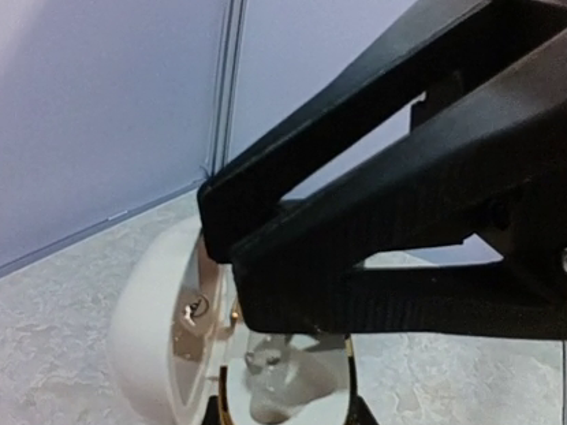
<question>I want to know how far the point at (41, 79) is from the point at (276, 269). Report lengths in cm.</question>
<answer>60.7 cm</answer>
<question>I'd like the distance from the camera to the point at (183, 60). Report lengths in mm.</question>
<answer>796 mm</answer>
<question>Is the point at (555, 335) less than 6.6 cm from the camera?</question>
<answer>nope</answer>
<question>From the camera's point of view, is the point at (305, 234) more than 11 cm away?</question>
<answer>nope</answer>
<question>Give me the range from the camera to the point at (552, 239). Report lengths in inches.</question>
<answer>3.2 in</answer>
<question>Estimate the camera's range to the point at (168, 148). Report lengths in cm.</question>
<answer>84.7 cm</answer>
